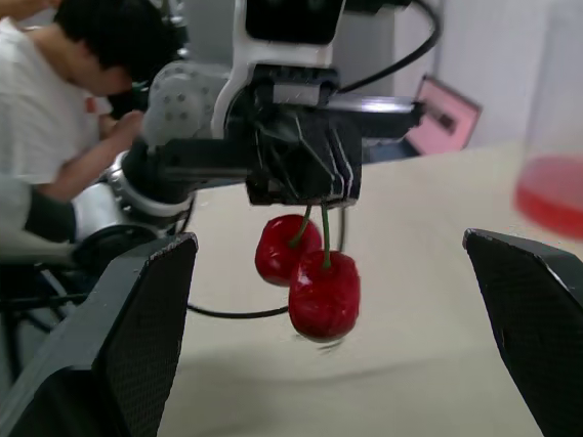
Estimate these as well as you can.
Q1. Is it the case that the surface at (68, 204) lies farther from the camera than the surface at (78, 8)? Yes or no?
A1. No.

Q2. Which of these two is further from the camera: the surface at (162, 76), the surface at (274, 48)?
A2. The surface at (162, 76).

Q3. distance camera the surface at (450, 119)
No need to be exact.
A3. 0.96 m.

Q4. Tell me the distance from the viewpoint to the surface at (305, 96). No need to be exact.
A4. 0.16 m.

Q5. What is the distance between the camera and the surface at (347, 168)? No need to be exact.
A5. 0.12 m.

